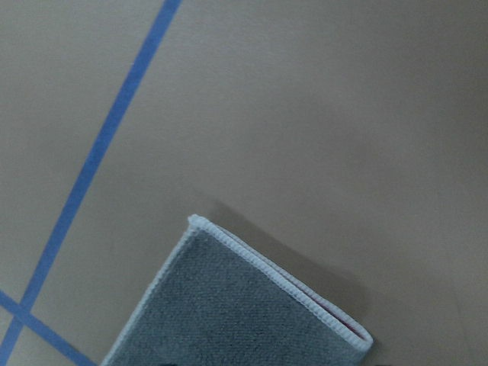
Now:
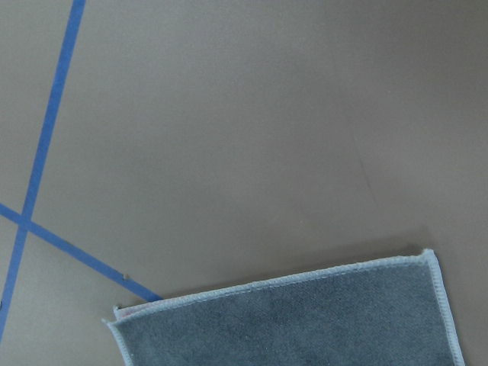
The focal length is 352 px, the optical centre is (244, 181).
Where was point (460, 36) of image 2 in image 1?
out of view
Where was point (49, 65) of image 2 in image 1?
[84, 138]
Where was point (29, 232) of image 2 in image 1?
[25, 327]
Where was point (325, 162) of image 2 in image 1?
[412, 303]
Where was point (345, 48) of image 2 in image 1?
[451, 176]
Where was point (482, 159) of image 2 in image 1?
out of view
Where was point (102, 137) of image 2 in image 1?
[136, 230]
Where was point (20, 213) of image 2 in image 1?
[18, 301]
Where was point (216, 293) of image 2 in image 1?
out of view
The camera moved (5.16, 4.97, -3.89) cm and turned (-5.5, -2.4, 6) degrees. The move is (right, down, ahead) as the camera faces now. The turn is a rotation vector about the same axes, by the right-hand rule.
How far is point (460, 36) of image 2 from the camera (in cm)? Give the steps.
In image 1: out of view, so can't triangulate
Estimated depth ≈ 19.7 cm
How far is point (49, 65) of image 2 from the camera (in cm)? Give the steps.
In image 1: (84, 138)
Lens distortion: small
With the camera's turn undone = (84, 138) rotated by (5.5, 2.4, -6) degrees = (94, 121)
Parallax in y = 121 - 65 = 56 px
Pixels from centre = 121 - 181 = -60 px
Depth = (focal length * move down - pixels from centre * move ahead) / parallax = (352 * 4.97 - (-60) * (-3.89)) / 56 = (1749.44 - 233.4) / 56 = 1516.04 / 56 = 27.1 cm
